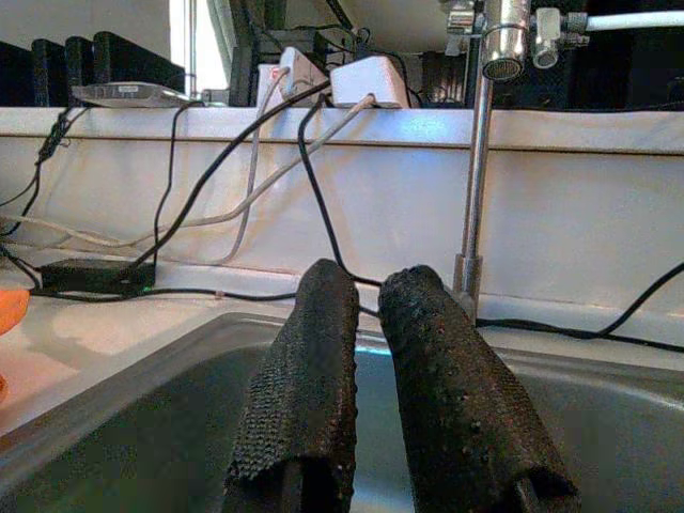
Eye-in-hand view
Of pixel (542, 110) and pixel (221, 292), which has the smaller depth? pixel (542, 110)
Of pixel (48, 281) and pixel (460, 358), which has the smaller depth? pixel (460, 358)
Does pixel (399, 259) sit beyond the 25 centimetres mark from the camera? Yes.
How far is pixel (663, 168) from where the picture was taken? Report lengths in cm. Just the number. 40.9
